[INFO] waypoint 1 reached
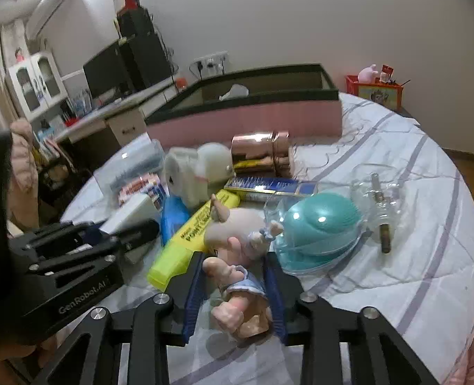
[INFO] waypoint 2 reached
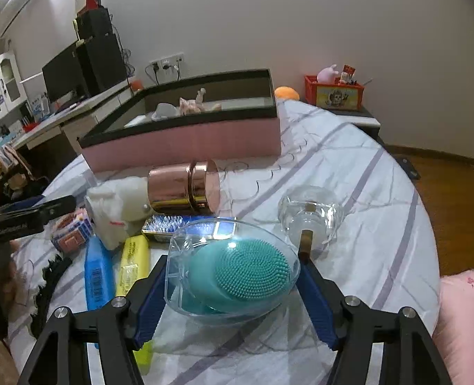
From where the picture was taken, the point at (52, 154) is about 1780 mm away.
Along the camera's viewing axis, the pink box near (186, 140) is 233 mm out.
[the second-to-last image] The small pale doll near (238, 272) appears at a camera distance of 96 mm.
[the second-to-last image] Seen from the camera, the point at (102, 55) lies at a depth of 1146 mm.
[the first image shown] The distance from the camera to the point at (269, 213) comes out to 163 mm.
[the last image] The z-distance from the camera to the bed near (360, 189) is 175 mm.
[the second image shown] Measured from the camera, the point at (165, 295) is 87 mm away.
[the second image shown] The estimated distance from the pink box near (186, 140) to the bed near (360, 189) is 188 mm.
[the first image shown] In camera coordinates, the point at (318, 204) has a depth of 128 mm.
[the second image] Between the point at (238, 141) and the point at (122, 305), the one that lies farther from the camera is the point at (238, 141).
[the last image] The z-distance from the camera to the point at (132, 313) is 64 mm.
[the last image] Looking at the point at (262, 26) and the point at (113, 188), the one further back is the point at (262, 26).
